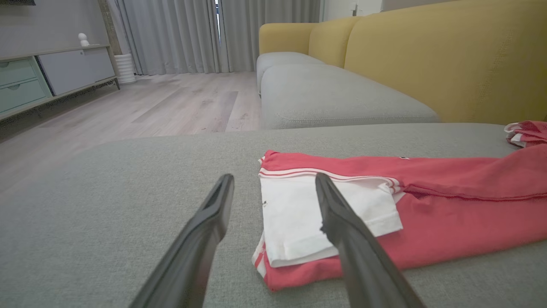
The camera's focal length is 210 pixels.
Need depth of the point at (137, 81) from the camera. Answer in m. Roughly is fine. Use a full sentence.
The camera sees the point at (137, 81) at a depth of 2.82 m.
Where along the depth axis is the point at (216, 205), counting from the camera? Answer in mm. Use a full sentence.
The point at (216, 205) appears at a camera distance of 83 mm.
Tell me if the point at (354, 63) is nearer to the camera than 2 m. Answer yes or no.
Yes
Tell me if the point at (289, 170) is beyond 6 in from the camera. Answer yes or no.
Yes
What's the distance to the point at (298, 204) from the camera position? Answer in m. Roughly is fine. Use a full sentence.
From where the picture was taken, the point at (298, 204) is about 0.21 m away.
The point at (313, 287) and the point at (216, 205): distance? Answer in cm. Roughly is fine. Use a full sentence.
The segment joining the point at (313, 287) and the point at (216, 205) has a length of 13 cm.
